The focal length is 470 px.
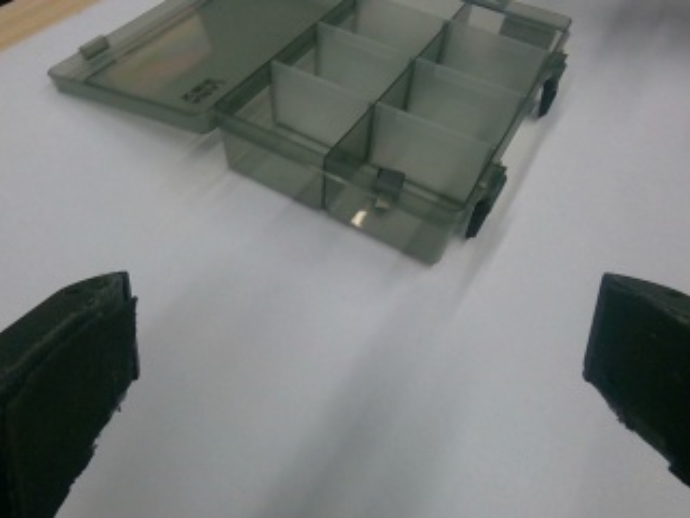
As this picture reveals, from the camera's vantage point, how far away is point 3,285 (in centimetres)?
21.4

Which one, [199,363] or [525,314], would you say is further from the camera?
[525,314]

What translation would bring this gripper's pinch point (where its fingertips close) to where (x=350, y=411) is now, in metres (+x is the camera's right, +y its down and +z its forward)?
(-0.001, 0.054, 0.077)

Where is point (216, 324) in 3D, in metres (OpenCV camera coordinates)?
(-0.058, 0.030, 0.209)

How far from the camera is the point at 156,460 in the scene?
0.574ft

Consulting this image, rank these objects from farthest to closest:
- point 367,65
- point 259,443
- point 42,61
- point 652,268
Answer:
1. point 42,61
2. point 367,65
3. point 652,268
4. point 259,443

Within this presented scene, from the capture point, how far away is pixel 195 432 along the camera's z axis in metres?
0.182

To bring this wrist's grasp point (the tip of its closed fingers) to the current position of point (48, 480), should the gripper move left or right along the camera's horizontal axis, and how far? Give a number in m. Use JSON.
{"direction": "left", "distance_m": 0.044}

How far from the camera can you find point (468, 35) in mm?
287

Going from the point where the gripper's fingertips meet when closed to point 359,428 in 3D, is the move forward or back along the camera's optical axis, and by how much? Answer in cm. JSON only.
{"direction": "forward", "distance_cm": 7.3}

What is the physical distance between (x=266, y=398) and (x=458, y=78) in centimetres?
19.4

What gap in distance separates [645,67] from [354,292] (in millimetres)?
293

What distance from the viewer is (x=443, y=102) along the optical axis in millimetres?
274

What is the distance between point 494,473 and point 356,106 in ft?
0.593

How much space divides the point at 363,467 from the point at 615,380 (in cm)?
11.6

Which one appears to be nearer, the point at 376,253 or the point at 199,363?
the point at 199,363

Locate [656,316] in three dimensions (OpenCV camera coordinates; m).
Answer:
(0.051, 0.009, 0.079)

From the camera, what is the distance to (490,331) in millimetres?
216

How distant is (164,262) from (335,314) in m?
0.088

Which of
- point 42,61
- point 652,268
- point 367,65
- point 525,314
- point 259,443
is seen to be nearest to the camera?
point 259,443

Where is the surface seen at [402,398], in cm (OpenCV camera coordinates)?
(2.3, 5.8, 19.5)

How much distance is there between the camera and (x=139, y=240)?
0.232m

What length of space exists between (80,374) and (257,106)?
22.1 cm

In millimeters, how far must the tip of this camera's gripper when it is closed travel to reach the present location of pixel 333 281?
112

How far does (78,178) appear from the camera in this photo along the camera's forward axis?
0.254 meters

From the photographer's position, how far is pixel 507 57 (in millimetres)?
285

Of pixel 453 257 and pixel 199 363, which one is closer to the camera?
pixel 199 363
